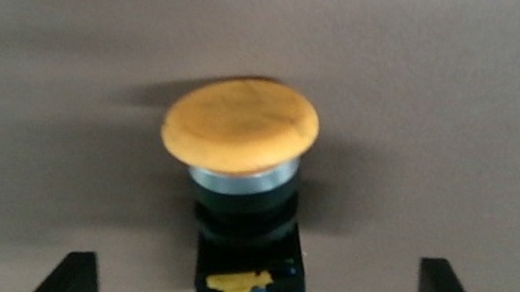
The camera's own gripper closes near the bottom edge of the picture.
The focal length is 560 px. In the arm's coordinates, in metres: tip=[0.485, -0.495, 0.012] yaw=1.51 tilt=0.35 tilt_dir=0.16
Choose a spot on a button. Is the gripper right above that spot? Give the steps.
Button: pixel (244, 159)
Going straight down, the gripper lands at: (259, 290)
Gap right in the image ≈ -0.001 m
Gap up in the image ≈ 0.054 m
Image right, in the arm's axes = (cos(yaw), sin(yaw)) = (cos(1.51), sin(1.51)) = (0.061, 0.998)
Image up, in the arm's axes = (-sin(yaw), cos(yaw)) = (-0.998, 0.061)
Move = gap right × image right + gap up × image up = -0.001 × (0.061, 0.998) + 0.054 × (-0.998, 0.061) = (-0.054, 0.002) m
New position = tip + move = (0.485, -0.495) + (-0.054, 0.002) = (0.431, -0.493) m
Length of the move = √((-0.054)² + 0.002²) = 0.054 m
Lined up (within 0.02 m)? 0.054 ≥ 0.02, so no
